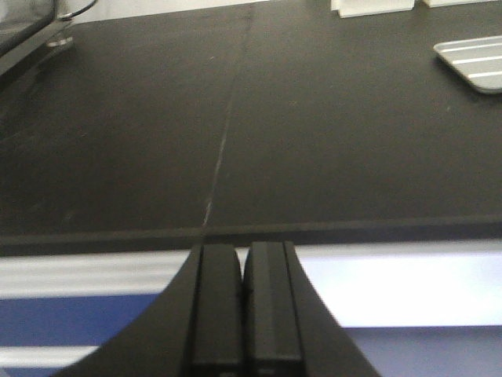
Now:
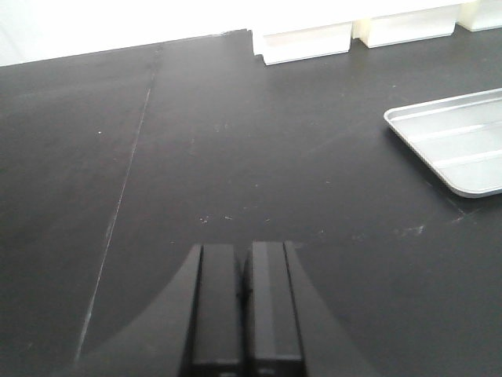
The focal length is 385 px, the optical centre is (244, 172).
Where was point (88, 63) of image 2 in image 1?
[193, 15]
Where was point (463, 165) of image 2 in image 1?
[488, 77]
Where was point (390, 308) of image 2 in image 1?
[416, 142]
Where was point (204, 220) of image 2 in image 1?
[292, 103]
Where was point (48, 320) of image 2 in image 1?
[197, 141]
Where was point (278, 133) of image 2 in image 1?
[349, 59]
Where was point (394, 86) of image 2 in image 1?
[447, 32]
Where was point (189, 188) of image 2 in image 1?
[281, 87]
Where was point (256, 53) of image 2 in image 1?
[333, 8]
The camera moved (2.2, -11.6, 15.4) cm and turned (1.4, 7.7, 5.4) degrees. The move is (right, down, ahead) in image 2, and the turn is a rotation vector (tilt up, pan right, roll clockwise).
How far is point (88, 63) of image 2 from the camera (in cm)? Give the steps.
Match in image 1: (193, 15)
Lens distortion: small
With the camera's turn undone = (193, 15) rotated by (-1.4, -7.7, -5.4) degrees = (125, 29)
Shift in x = 125 - 88 = 37 px
Pixels from centre = 125 - 244 = -119 px
Depth = (focal length * move right - pixels from centre * move ahead) / shift = (385 * 2.2 - (-119) * 15.4) / 37 = (847 - (-1832.6)) / 37 = 2679.6 / 37 = 72.4 cm
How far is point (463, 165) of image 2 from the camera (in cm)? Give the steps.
Match in image 1: (488, 77)
Lens distortion: small
With the camera's turn undone = (488, 77) rotated by (-1.4, -7.7, -5.4) degrees = (411, 75)
Shift in y = 75 - 165 = -90 px
Pixels from centre = 75 - 172 = -97 px
Depth = (focal length * move down - pixels from centre * move ahead) / shift = (385 * (-11.6) - (-97) * 15.4) / (-90) = (-4466 - (-1493.8)) / (-90) = -2972.2 / (-90) = 33.0 cm
